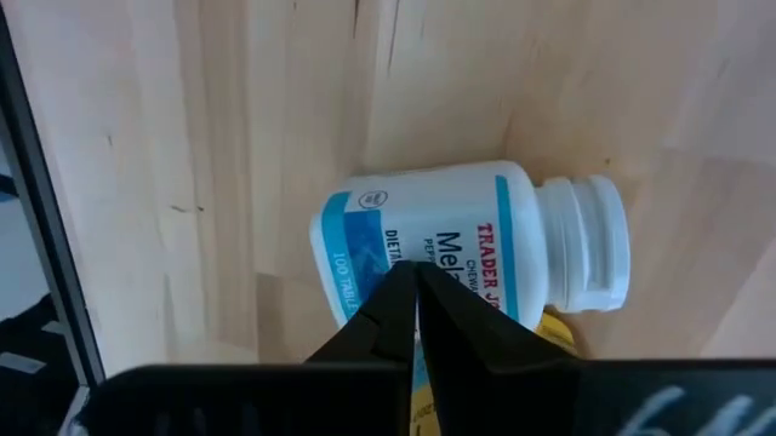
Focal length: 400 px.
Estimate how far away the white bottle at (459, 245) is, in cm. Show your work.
Real size ≈ 8.7 cm
Endpoints: (312, 245), (628, 245)
Size in pixels = 628 - 312 = 316 px
Distance from the camera = focal length · real size / size in pixels = 400 · 8.7 / 316 = 11.0 cm
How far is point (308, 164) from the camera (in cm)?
14.4
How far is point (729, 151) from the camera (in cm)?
11.5
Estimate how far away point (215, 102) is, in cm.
14.2
